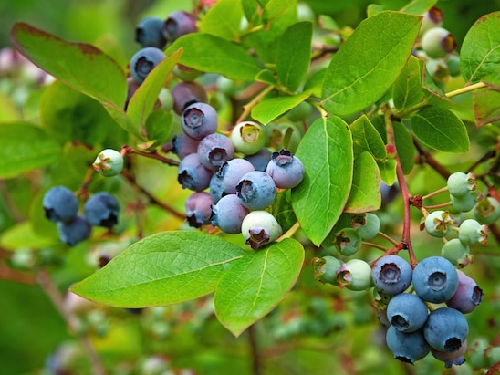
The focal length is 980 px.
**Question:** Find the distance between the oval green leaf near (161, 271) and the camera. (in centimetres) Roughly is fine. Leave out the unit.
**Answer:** 31

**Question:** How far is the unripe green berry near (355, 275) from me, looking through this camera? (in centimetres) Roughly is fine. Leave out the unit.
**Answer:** 31

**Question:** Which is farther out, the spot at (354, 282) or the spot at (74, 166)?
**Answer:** spot at (74, 166)

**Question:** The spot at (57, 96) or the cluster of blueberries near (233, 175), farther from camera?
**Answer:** spot at (57, 96)

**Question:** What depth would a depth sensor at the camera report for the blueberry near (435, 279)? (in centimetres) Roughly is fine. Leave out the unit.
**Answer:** 29

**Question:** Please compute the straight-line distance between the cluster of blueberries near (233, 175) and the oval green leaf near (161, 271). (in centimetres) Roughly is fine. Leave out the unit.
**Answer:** 4

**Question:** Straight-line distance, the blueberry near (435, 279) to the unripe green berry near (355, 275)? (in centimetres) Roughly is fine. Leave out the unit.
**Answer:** 3

